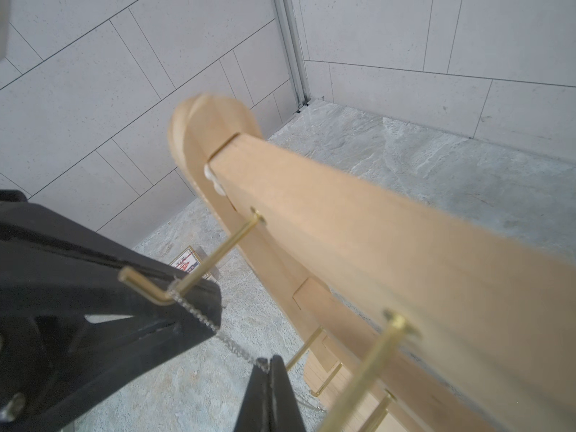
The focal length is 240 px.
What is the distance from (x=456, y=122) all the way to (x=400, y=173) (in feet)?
0.43

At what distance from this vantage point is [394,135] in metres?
0.47

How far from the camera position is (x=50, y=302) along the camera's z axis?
0.205ft

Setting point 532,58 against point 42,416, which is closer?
point 42,416

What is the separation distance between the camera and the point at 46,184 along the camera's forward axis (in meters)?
0.43

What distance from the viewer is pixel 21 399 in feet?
0.23

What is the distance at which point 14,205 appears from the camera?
0.08 m

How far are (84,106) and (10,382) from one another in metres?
0.51

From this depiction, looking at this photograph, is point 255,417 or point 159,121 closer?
point 255,417

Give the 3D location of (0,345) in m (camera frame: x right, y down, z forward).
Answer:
(-0.087, 0.036, 0.063)

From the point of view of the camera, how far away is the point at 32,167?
406 mm

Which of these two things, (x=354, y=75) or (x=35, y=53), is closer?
(x=35, y=53)

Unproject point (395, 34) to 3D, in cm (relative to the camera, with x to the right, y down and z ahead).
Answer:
(17.2, -27.4, 42.6)

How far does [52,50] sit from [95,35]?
0.07 m

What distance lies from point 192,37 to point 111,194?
0.35 metres

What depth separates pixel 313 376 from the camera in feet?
0.84

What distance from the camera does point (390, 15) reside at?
0.42 meters
